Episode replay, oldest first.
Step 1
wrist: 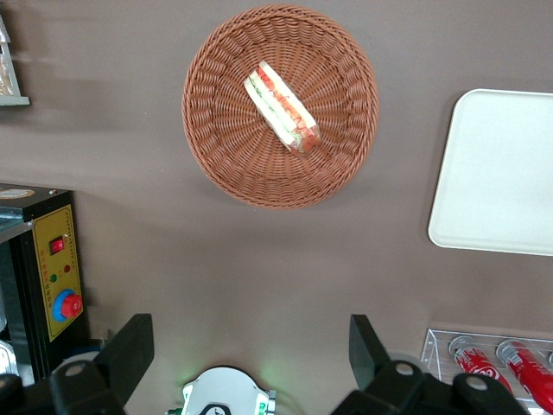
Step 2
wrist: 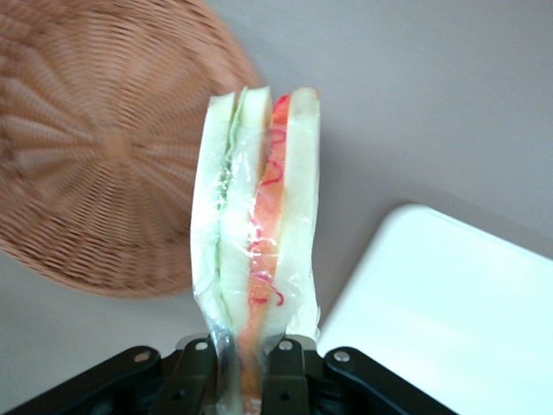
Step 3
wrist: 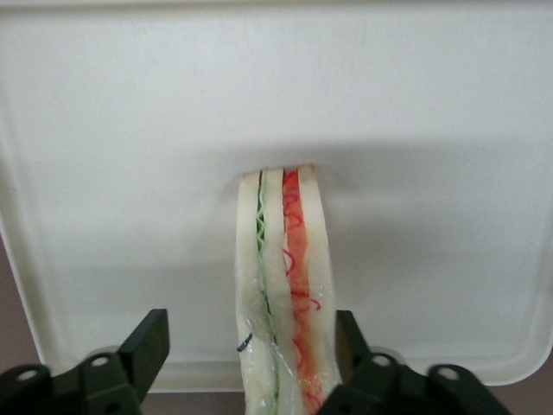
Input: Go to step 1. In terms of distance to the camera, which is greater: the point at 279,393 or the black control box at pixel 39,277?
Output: the point at 279,393
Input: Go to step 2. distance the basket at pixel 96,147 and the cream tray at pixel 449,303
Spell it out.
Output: forty-one centimetres
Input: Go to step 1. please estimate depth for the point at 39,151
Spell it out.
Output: fifty-nine centimetres
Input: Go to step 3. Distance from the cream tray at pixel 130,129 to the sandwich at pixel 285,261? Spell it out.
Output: twelve centimetres
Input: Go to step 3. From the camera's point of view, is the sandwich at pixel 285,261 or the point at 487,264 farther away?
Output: the point at 487,264
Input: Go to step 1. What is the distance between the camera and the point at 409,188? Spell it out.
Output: fifty-seven centimetres
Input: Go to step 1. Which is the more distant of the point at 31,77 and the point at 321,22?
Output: the point at 31,77
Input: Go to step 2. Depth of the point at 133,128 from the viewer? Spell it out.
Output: thirty-one centimetres
